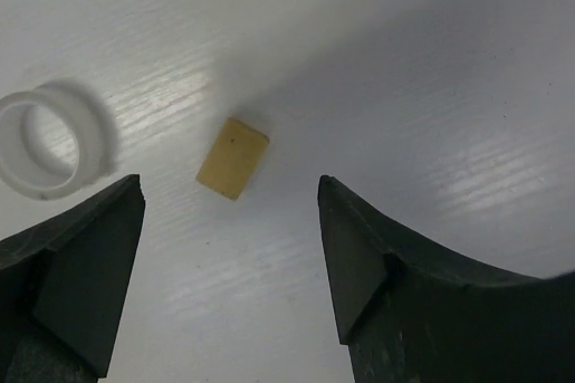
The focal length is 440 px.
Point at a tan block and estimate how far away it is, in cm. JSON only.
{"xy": [232, 158], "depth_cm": 19.9}
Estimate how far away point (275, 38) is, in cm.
19.8
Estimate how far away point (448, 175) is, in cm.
20.2
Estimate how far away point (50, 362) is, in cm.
8.1
